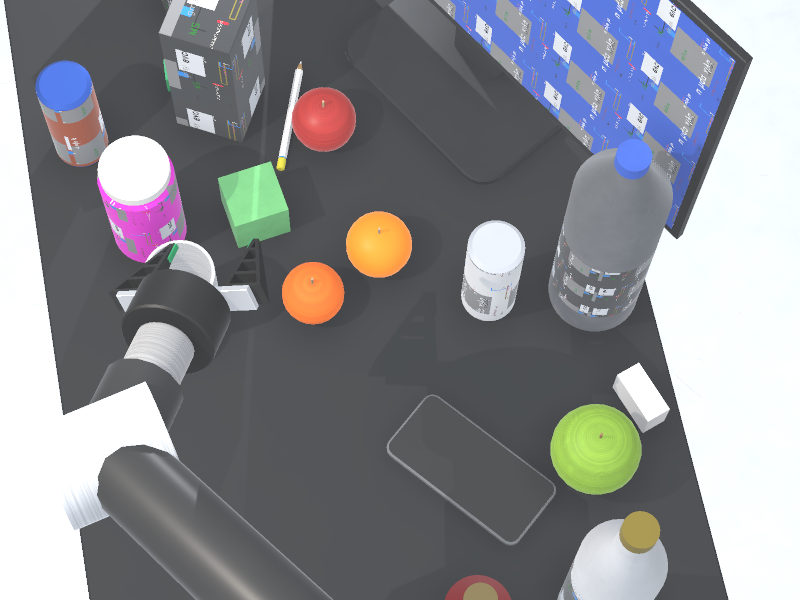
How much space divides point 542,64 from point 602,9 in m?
0.180

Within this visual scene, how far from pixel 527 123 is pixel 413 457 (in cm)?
36.9

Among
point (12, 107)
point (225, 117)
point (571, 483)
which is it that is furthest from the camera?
point (12, 107)

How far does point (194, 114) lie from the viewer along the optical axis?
1.915 metres

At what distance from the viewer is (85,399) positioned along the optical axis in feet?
6.048

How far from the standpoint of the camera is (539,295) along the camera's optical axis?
6.198 feet

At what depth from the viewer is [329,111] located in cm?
189.1

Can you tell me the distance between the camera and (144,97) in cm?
195.9

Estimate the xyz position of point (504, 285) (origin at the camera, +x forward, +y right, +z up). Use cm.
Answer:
(178.9, 9.7, 1.3)

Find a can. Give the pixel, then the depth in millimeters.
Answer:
(492, 270), 1756 millimeters

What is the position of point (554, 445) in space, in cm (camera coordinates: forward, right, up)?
(178.1, 14.3, -13.5)

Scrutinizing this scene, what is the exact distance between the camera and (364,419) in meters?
1.841

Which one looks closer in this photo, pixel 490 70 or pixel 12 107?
pixel 490 70

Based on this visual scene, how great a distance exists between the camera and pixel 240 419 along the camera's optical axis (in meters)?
1.839

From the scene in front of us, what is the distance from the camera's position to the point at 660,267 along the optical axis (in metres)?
2.674

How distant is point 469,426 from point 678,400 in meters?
0.834

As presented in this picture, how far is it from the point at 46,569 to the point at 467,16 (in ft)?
3.409

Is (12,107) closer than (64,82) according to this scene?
No
